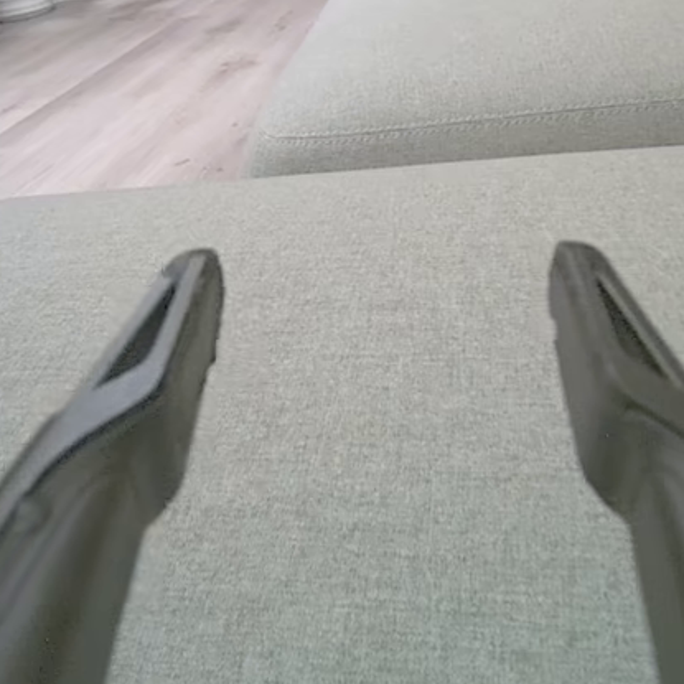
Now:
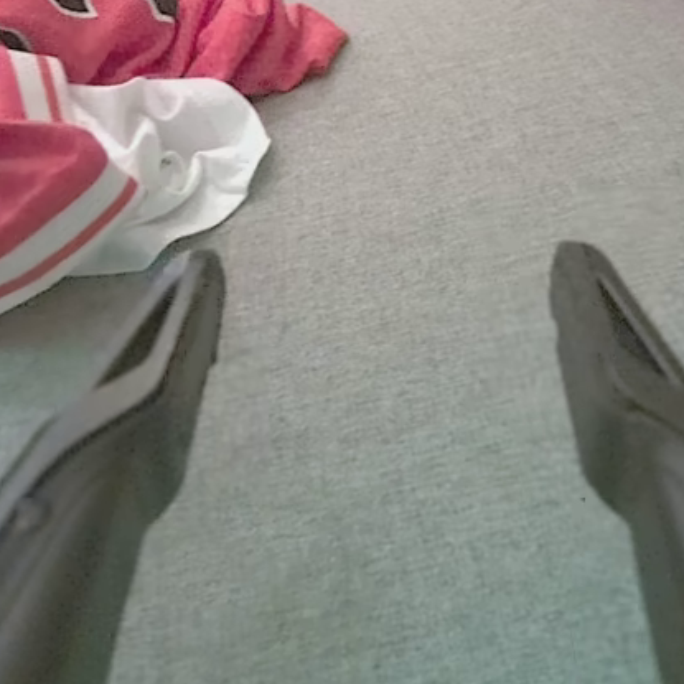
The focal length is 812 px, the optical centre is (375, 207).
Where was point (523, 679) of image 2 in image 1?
out of view
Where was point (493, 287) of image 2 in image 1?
out of view
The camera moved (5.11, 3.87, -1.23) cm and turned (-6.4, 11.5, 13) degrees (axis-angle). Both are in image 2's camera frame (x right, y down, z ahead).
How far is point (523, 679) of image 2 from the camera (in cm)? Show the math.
In image 1: out of view, so can't triangulate
Depth ≈ 14.7 cm
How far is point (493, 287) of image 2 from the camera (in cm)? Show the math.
In image 1: out of view, so can't triangulate
Depth ≈ 21.7 cm
